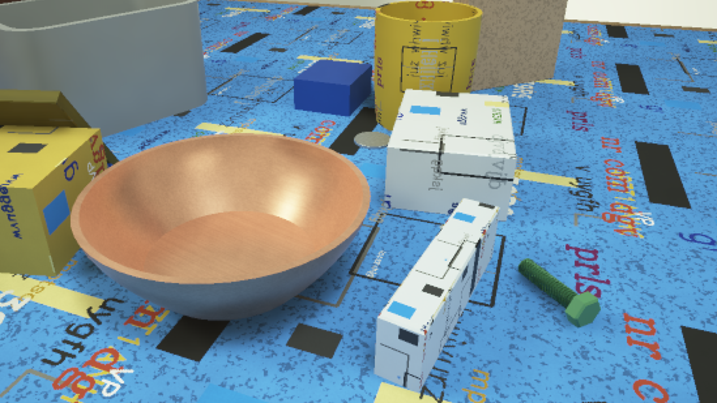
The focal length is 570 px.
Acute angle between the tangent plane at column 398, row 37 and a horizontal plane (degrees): 90
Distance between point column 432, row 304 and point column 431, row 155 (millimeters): 107
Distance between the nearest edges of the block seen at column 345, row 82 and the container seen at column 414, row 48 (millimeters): 16
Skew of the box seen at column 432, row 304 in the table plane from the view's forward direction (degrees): 26
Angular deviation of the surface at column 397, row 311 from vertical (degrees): 90
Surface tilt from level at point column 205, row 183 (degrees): 55
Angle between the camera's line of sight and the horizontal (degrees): 31
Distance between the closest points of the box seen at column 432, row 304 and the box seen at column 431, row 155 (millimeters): 28
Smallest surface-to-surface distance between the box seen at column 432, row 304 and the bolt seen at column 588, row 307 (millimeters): 13
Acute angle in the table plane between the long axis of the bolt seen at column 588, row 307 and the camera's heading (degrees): 30
